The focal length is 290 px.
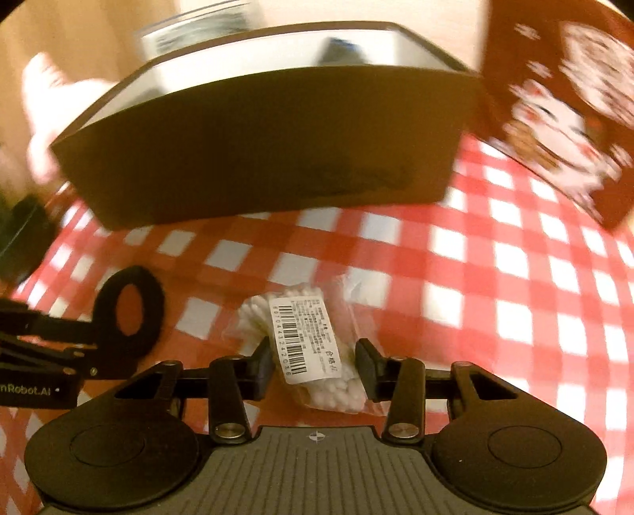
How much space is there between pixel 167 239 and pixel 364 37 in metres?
0.345

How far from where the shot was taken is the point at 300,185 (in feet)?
0.724

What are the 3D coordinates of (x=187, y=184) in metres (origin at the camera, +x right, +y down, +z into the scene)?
(-0.103, -0.072, 0.214)

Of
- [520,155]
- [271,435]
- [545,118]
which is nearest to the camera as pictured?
[271,435]

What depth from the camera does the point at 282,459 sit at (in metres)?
0.049

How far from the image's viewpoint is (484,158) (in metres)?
0.272

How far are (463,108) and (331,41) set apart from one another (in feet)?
0.823

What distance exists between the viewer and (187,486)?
0.039 m

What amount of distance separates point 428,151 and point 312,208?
0.344 ft

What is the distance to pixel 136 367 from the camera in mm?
173

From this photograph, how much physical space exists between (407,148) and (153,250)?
0.733ft

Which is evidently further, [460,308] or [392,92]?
[460,308]

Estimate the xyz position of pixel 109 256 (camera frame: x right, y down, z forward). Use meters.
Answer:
(-0.202, -0.018, 0.238)

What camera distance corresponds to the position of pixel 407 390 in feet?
0.243

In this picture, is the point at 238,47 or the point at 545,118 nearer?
the point at 545,118

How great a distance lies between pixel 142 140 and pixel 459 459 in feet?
0.795

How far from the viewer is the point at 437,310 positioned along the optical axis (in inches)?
7.13

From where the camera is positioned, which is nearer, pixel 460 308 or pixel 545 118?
pixel 460 308

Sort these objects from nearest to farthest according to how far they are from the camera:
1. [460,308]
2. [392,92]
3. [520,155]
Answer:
[392,92] < [460,308] < [520,155]

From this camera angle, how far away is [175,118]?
0.163 m

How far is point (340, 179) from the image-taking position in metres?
0.215

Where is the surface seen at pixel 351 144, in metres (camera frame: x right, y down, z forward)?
(0.024, -0.089, 0.188)

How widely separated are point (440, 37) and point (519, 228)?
0.368 meters
